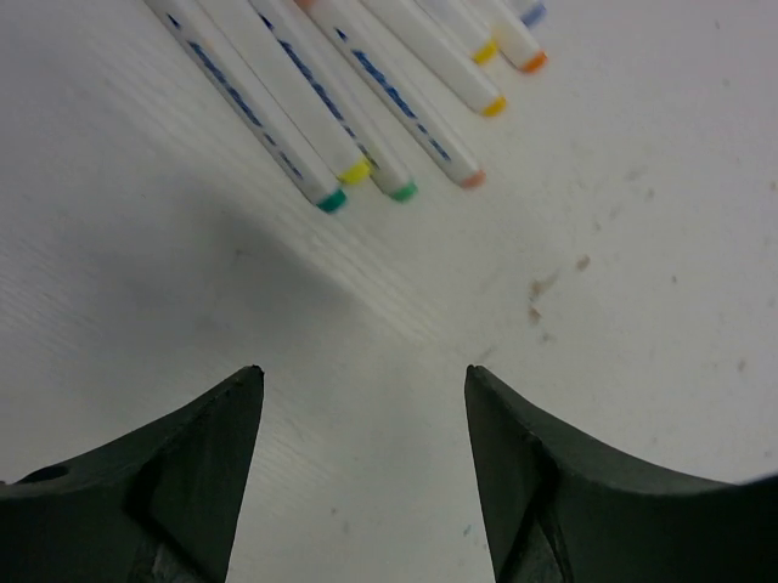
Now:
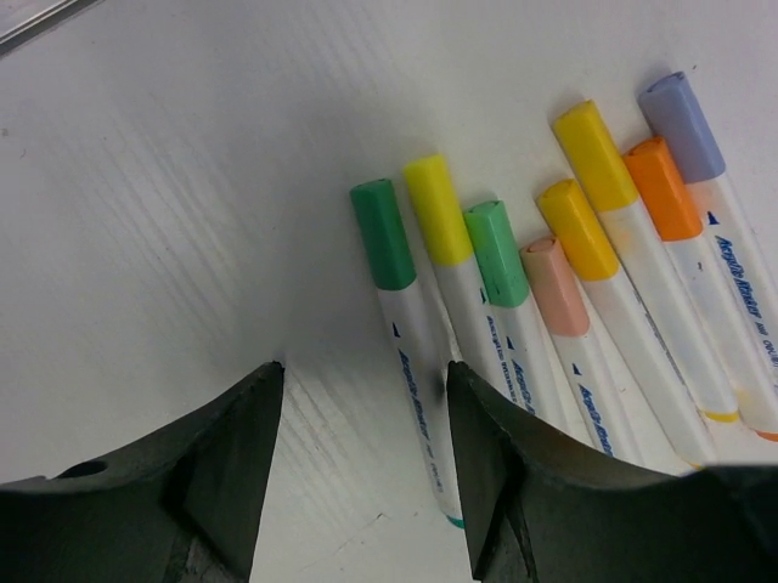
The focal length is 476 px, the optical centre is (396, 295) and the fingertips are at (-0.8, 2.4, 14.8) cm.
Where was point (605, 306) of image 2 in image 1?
out of view
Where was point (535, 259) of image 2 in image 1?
out of view
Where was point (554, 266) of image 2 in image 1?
out of view
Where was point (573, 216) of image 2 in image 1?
out of view
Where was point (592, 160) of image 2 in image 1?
out of view
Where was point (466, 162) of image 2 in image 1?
out of view
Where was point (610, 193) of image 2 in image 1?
out of view
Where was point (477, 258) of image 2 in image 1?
out of view
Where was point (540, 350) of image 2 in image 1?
[298, 24]
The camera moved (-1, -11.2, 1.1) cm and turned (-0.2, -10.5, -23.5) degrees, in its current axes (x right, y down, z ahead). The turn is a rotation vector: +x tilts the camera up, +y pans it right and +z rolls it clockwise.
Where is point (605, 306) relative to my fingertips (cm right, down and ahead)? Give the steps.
Match in image 1: out of view, so can't triangulate
Estimated depth ≈ 14.9 cm
Right of the camera = (x - centre x) · depth / focal length = (605 - 396) · 14.9 / 476 = 6.5 cm
Down from the camera = (y - centre y) · depth / focal length = (306 - 295) · 14.9 / 476 = 0.3 cm
Offset = (right, down, depth) - fingertips = (6.5, 0.3, 14.9) - (-0.8, 2.4, 14.8) = (7.3, -2.1, 0.1) cm
Would closing now pinch that exact spot? no
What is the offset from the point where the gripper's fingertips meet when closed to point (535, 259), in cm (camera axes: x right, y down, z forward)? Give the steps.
Match in image 1: out of view, so can't triangulate
Estimated depth ≈ 14.2 cm
Right of the camera = (x - centre x) · depth / focal length = (535 - 396) · 14.2 / 476 = 4.1 cm
Down from the camera = (y - centre y) · depth / focal length = (259 - 295) · 14.2 / 476 = -1.1 cm
Offset = (right, down, depth) - fingertips = (4.1, -1.1, 14.2) - (-0.8, 2.4, 14.8) = (4.9, -3.5, -0.6) cm
Would closing now pinch that exact spot? no
